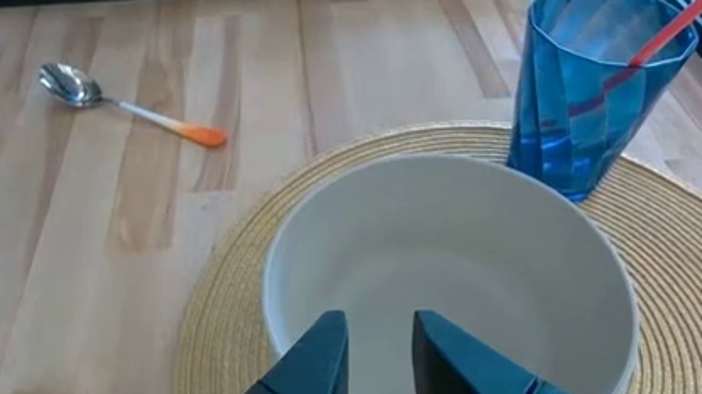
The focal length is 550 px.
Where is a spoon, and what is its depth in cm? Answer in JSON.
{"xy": [68, 83], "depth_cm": 43.0}
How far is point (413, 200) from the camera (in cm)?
31.5
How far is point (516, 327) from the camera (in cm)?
30.4
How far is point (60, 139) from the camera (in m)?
0.417
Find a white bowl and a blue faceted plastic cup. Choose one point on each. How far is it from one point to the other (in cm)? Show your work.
White bowl: at (433, 232), depth ≈ 32.6 cm
Blue faceted plastic cup: at (587, 97), depth ≈ 29.8 cm
Gap across the image ≈ 10.8 cm
Depth gap = 32.6 − 29.8 = 2.8 cm
Distance = √(gap across the image² + depth gap²) = √(10.8² + 2.8²) = 11.2 cm
